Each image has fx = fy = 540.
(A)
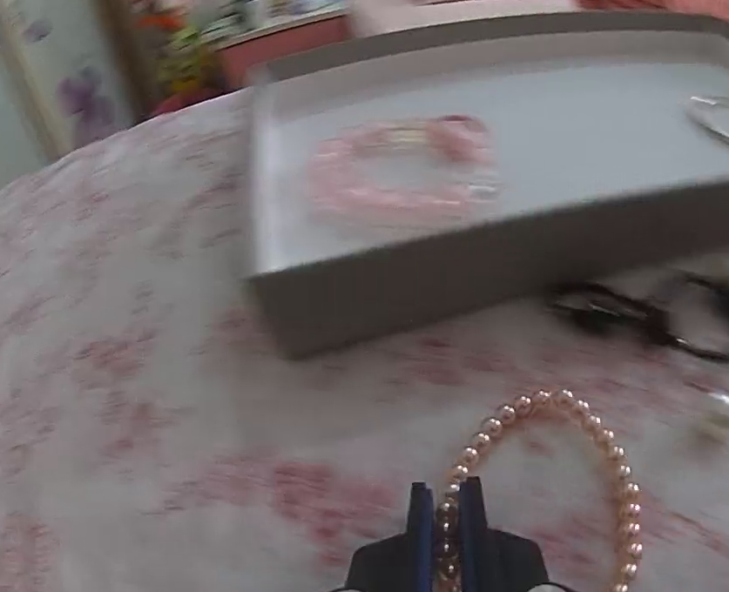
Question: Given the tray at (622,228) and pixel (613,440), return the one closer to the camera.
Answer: pixel (613,440)

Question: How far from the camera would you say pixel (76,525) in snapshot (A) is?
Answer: ~13.8 centimeters

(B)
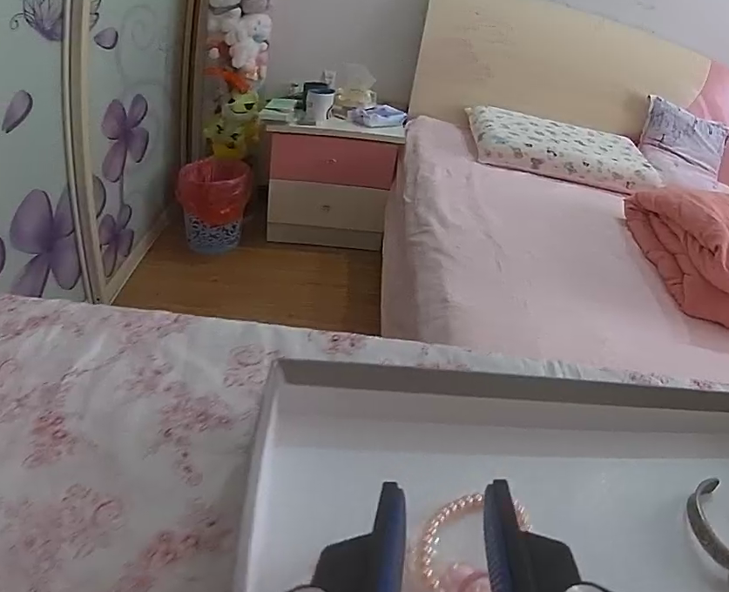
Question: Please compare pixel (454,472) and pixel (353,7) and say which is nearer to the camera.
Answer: pixel (454,472)

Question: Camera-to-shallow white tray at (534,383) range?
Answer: ~25.9 centimeters

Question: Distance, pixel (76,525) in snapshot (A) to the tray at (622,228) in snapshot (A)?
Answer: ~19.2 centimeters

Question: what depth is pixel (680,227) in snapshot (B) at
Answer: ~113.8 centimeters

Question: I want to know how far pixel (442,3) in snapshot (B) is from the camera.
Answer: ~176.0 centimeters

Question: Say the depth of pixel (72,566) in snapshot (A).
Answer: ~12.8 centimeters

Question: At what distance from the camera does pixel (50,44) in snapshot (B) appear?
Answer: ~102.0 centimeters

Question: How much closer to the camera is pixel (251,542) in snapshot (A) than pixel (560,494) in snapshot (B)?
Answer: 10.7 centimeters

